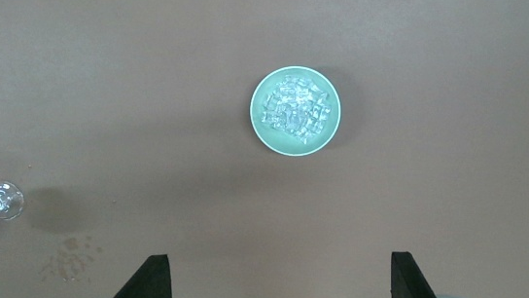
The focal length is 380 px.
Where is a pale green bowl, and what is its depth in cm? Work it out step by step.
Pixel: (280, 141)
Endpoints: (250, 111), (339, 111)
Size in pixels = 339 - 250 = 89 px
Real size ≈ 13.5 cm
Depth = focal length * real size / size in pixels = 380 * 13.5 / 89 = 57.6 cm
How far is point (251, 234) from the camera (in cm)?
64.4
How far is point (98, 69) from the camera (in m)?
0.602
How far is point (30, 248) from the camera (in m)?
0.654
